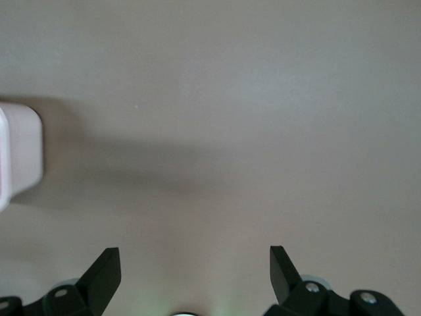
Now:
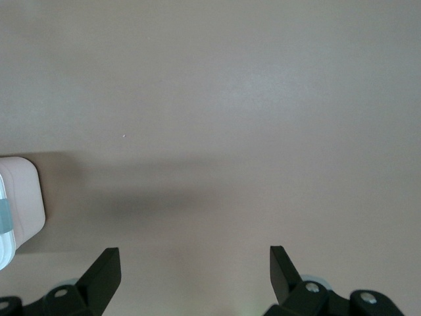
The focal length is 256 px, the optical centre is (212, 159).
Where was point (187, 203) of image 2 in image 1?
[186, 186]
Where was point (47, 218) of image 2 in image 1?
[44, 172]
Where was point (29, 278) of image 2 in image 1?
[16, 229]
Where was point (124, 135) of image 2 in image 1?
[137, 106]
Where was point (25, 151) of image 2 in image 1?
[32, 99]
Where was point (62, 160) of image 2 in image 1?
[69, 118]
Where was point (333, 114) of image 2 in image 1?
[349, 128]
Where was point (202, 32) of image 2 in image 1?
[237, 17]
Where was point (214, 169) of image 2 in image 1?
[219, 158]
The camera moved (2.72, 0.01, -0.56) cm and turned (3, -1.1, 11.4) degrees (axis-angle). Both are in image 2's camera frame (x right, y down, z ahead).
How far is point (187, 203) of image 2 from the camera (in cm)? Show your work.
Same point in image 1: (186, 186)
Lens distortion: small
Corrected for the turn = (186, 186) rotated by (-3, 1.1, -11.4) degrees = (198, 204)
Shift in x = 198 - 187 = 11 px
Pixels from centre = 198 - 212 = -14 px
Depth = (focal length * move right - pixels from centre * move ahead) / shift = (256 * 2.72 - (-14) * (-0.56)) / 11 = (696.32 - 7.84) / 11 = 688.48 / 11 = 62.6 cm
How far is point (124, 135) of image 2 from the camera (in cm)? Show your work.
Same point in image 1: (137, 106)
Lens distortion: small
Corrected for the turn = (137, 106) rotated by (-3, 1.1, -11.4) degrees = (135, 135)
Shift in x = 135 - 124 = 11 px
Pixels from centre = 135 - 212 = -77 px
Depth = (focal length * move right - pixels from centre * move ahead) / shift = (256 * 2.72 - (-77) * (-0.56)) / 11 = (696.32 - 43.12) / 11 = 653.2 / 11 = 59.4 cm
